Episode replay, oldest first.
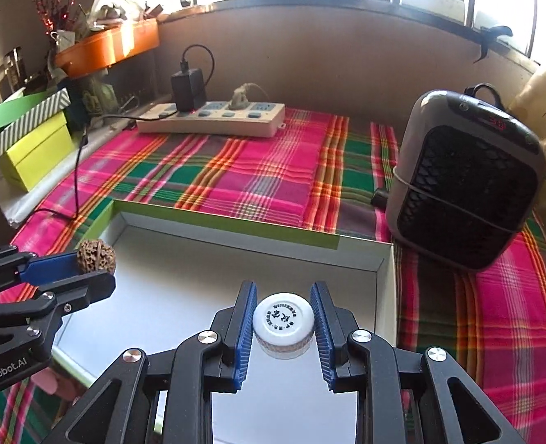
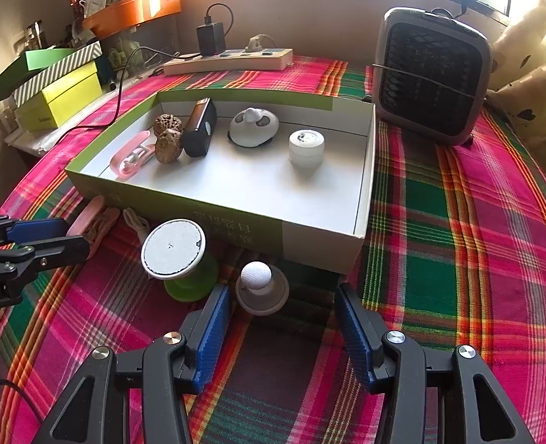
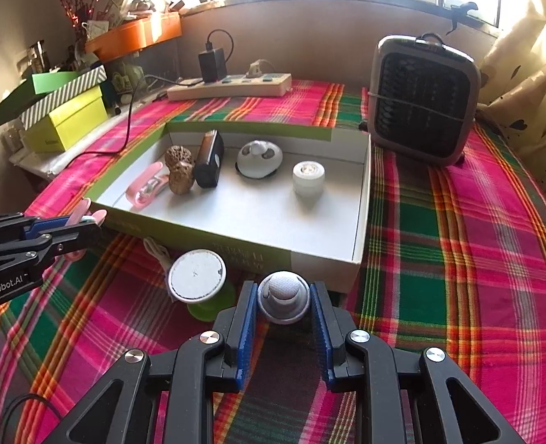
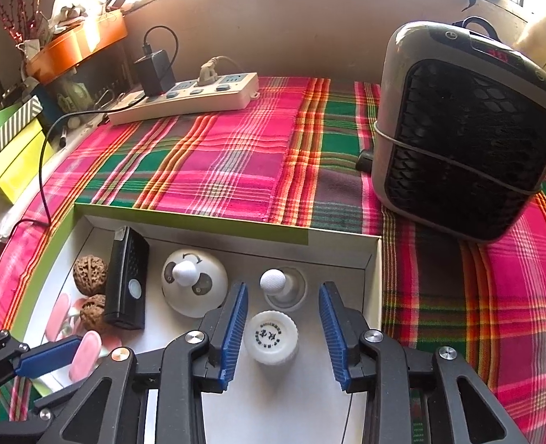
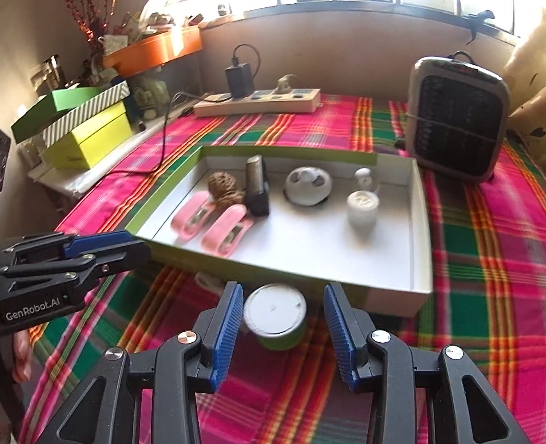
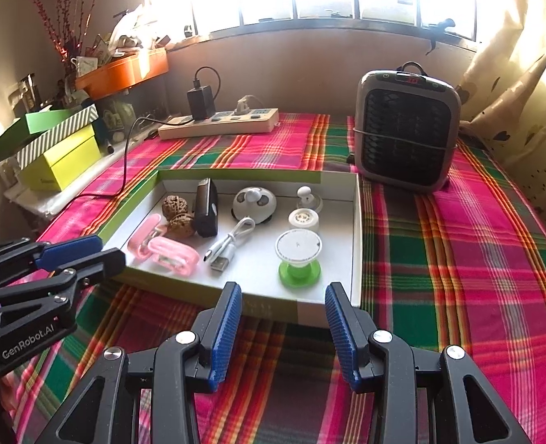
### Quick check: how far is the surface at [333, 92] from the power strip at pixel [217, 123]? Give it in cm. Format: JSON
{"estimate_cm": 27.2}

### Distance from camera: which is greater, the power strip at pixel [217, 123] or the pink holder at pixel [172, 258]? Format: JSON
{"estimate": "power strip"}

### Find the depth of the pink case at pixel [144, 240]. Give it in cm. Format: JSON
{"estimate_cm": 21.7}

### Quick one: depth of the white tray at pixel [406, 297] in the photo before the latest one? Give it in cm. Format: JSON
{"estimate_cm": 12.7}

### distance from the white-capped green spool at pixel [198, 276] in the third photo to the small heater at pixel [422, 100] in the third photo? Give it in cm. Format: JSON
{"estimate_cm": 24.6}

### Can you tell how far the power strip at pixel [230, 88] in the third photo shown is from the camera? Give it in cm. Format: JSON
{"estimate_cm": 41.1}

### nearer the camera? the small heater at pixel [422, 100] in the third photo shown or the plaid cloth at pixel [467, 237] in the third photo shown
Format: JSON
{"estimate": "plaid cloth"}

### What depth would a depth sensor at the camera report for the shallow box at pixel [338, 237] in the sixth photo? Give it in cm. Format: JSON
{"estimate_cm": 22.1}

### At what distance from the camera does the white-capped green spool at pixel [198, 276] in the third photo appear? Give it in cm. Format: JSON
{"estimate_cm": 12.9}

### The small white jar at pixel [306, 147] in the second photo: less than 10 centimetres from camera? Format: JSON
{"estimate": false}

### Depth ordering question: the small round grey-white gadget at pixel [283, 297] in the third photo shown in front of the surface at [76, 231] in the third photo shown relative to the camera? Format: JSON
{"estimate": true}

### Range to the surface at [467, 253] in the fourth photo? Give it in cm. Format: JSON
{"estimate_cm": 14.0}

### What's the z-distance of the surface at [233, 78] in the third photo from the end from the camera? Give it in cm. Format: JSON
{"estimate_cm": 30.9}

